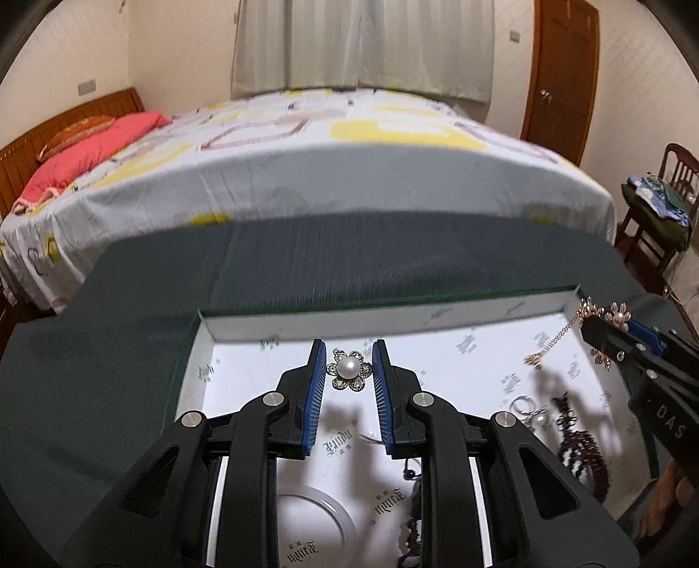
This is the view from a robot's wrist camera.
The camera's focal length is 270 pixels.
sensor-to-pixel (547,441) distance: 0.125 meters.
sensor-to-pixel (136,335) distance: 0.189 meters.
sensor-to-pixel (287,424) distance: 0.069 meters.
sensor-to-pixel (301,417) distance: 0.072 meters.
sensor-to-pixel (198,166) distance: 0.343 meters.
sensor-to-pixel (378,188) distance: 0.362 meters.
